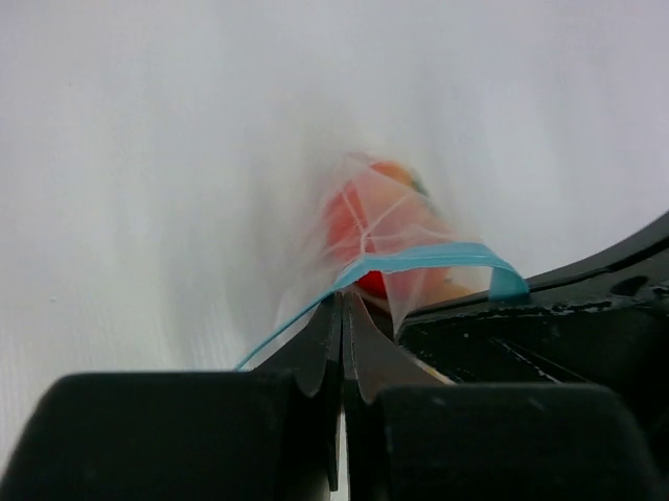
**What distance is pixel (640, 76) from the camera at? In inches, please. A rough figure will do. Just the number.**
16

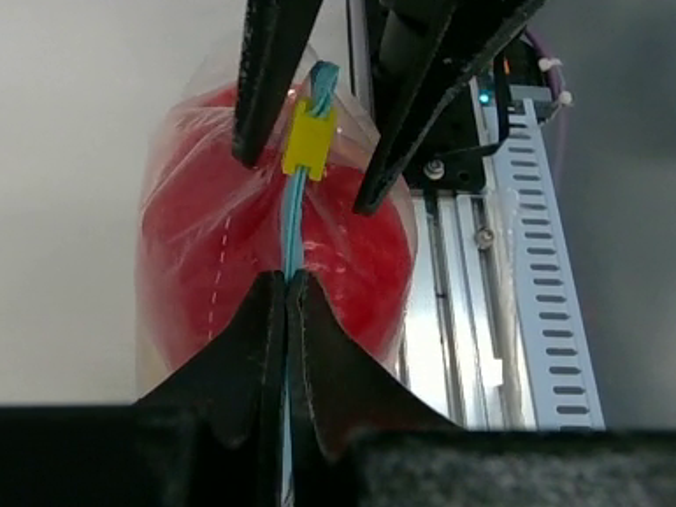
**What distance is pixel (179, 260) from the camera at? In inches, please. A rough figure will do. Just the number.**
7

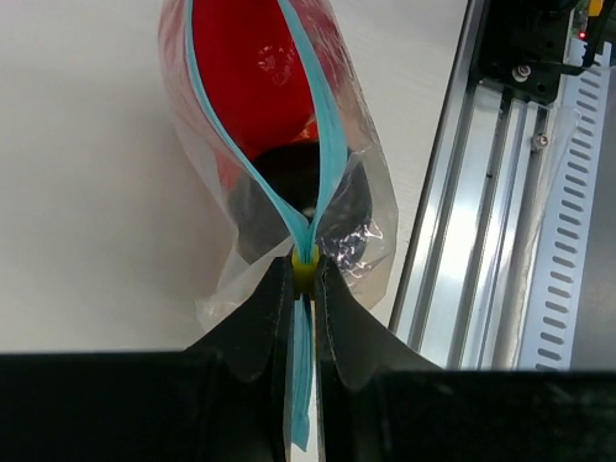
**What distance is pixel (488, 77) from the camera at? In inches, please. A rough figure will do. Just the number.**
14

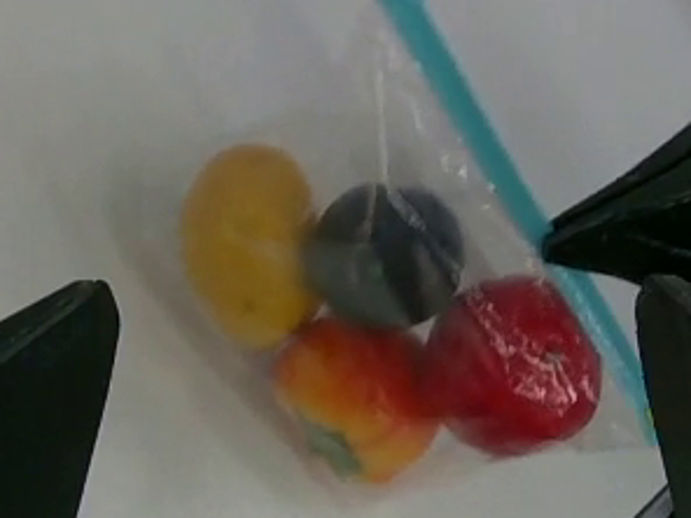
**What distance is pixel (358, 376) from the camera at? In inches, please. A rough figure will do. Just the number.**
15

